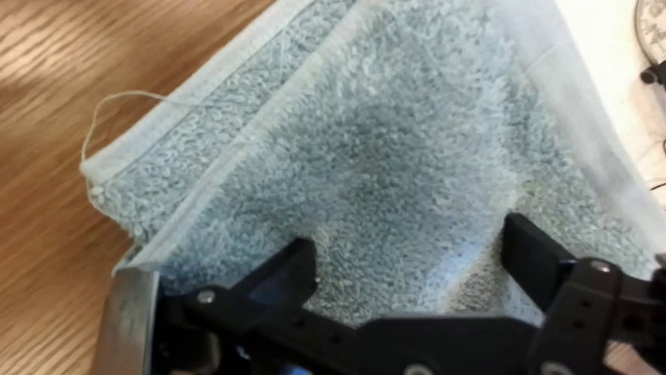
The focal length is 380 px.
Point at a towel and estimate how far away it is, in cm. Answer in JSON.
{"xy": [406, 123], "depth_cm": 14.4}
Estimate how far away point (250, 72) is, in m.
0.135
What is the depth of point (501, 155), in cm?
15.9
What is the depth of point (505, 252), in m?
0.158
